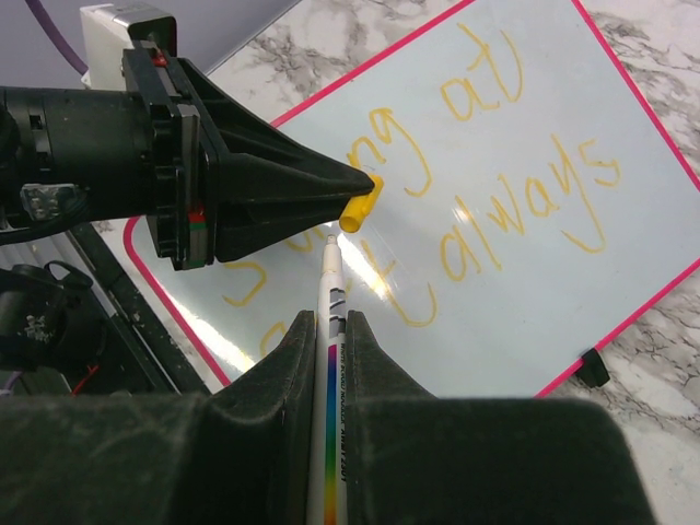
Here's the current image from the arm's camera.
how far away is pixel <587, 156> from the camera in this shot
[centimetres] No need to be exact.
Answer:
Somewhere near 36cm.
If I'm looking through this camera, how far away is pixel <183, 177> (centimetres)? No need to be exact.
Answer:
Its depth is about 17cm.
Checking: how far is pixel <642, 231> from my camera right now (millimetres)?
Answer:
Close to 361mm.
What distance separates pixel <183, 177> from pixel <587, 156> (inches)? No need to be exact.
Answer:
Around 13in.
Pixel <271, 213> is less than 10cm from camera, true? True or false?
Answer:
false
